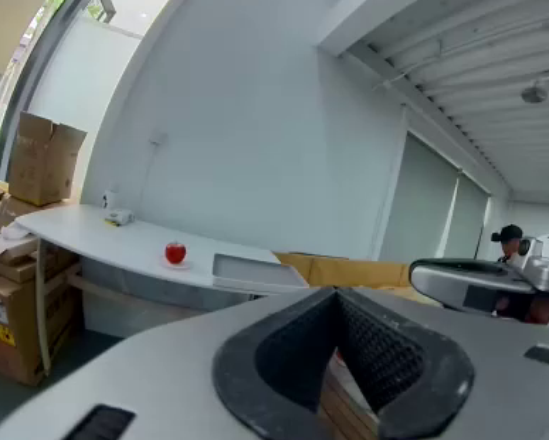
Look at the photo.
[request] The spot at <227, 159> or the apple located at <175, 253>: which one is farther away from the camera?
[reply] spot at <227, 159>
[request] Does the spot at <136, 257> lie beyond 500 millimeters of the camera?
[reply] Yes
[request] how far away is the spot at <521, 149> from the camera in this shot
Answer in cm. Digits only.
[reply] 160.2
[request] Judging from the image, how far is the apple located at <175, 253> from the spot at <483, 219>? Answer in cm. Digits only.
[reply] 523.8
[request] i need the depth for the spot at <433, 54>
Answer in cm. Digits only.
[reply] 113.5
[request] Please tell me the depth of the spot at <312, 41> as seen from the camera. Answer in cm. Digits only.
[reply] 134.3
